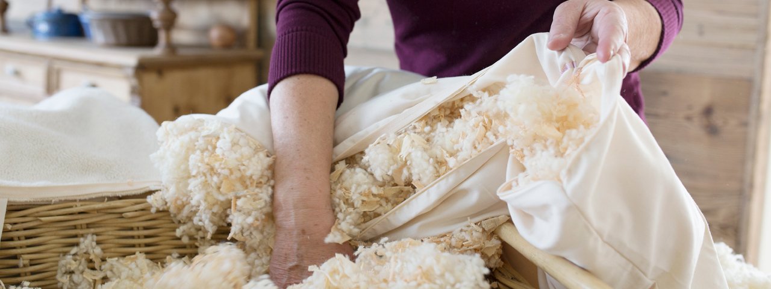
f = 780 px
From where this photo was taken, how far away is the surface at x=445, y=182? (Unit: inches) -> 39.8in
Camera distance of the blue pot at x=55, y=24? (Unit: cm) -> 269.1cm
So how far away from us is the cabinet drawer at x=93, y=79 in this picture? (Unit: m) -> 2.397m
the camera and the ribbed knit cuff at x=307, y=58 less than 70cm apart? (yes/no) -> no
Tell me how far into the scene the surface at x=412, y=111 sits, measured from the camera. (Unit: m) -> 1.065m
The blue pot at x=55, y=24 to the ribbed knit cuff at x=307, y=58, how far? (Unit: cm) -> 184.3cm
